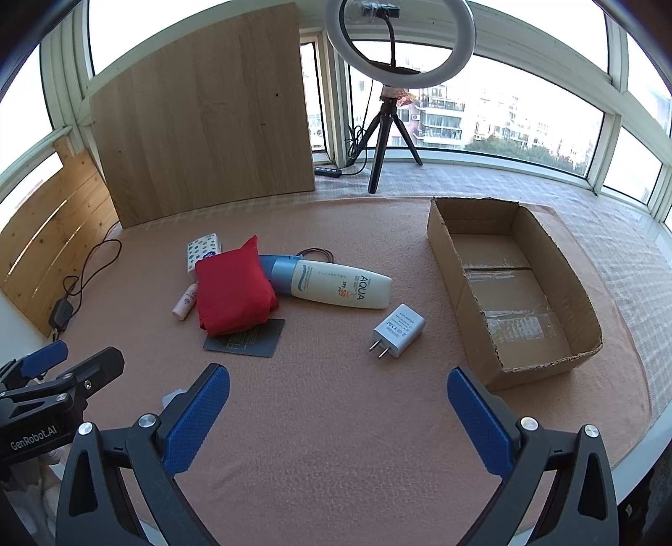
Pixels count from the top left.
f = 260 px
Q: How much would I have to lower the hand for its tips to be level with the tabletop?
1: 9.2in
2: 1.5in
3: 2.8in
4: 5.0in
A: 4: 5.0in
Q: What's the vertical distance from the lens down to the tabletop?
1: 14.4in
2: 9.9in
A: 2: 9.9in
